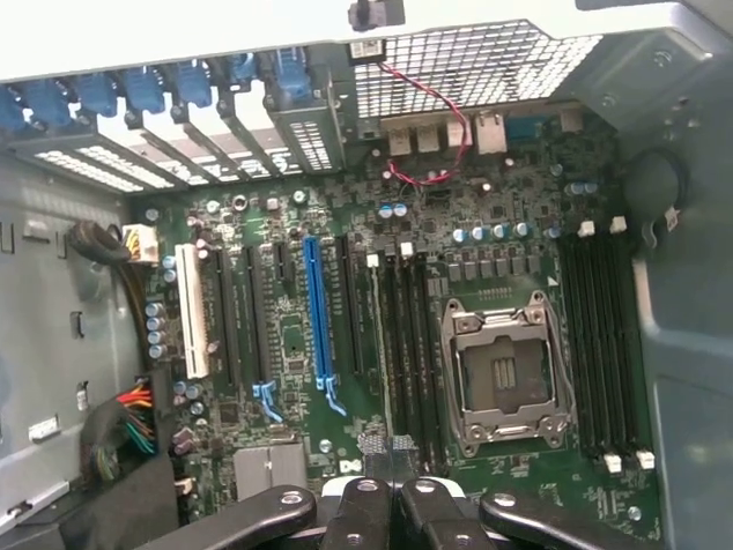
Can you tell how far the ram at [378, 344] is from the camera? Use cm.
About 30.0 cm.
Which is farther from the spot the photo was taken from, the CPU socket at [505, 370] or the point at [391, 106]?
The CPU socket at [505, 370].
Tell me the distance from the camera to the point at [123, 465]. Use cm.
About 25.9 cm.
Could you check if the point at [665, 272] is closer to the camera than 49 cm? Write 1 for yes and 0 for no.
1
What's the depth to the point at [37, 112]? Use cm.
About 19.0 cm.
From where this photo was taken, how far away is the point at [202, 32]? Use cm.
About 15.6 cm.
